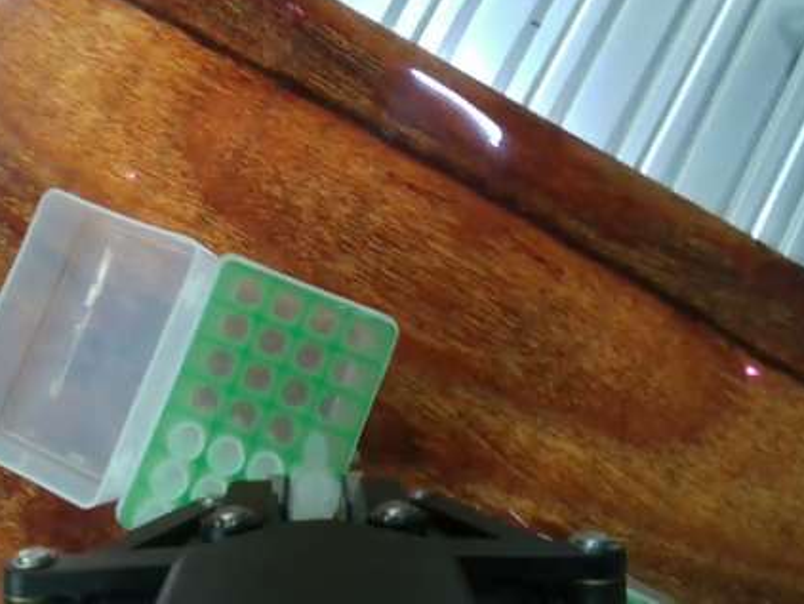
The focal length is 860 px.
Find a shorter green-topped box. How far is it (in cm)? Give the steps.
Position in the image: (174, 376)
Edges: (117, 499), (213, 254)
Span in the image = sqrt((213 - 117)^2 + (499 - 254)^2) = 263 px
Physical span ≈ 11.5 cm
Depth = focal length * physical span / span in the image = 860 * 11.5 / 263 = 37.6 cm
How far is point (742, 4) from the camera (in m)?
0.555
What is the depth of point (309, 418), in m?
0.373
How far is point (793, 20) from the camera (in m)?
0.557
